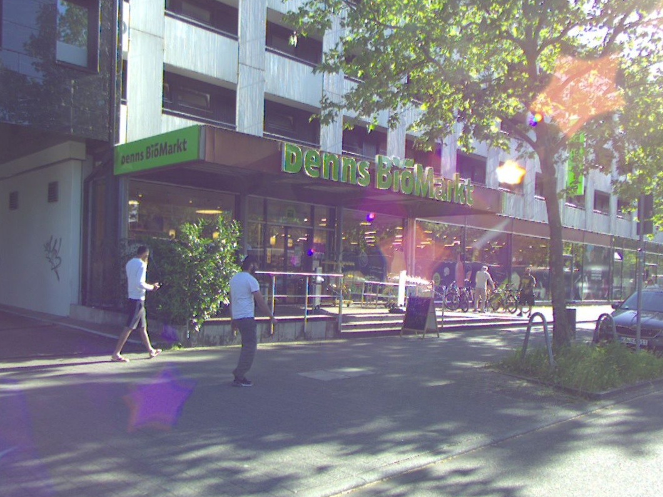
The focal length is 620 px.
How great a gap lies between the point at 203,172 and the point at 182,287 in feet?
11.9

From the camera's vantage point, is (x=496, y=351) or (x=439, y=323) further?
(x=439, y=323)

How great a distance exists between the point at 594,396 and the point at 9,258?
1540 cm

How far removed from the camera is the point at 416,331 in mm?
16466

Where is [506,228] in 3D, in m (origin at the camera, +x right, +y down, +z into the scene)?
(7.47, -0.80, 28.49)

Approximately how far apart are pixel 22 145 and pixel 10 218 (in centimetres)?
222

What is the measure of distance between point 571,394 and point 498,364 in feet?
8.05

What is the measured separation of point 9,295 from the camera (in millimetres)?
16979

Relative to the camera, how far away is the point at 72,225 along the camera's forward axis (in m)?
14.4

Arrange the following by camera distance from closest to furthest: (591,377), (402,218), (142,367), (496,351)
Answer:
(142,367) < (591,377) < (496,351) < (402,218)

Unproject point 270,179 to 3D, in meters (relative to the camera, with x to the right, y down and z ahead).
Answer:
(-1.69, -1.82, 17.04)

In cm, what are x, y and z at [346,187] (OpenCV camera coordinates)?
(34, -152, 1640)

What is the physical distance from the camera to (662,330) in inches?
510

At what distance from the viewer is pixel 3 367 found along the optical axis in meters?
7.87

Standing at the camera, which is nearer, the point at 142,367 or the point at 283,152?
the point at 142,367

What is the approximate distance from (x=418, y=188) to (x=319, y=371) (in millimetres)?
8856

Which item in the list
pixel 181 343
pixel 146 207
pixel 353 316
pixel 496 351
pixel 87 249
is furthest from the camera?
pixel 146 207

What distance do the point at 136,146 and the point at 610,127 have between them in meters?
9.50

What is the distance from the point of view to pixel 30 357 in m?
8.82

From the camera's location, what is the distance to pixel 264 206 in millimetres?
18365

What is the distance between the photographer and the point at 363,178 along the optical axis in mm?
15401

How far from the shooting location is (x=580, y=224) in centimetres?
3981

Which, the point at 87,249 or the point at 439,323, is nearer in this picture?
the point at 87,249
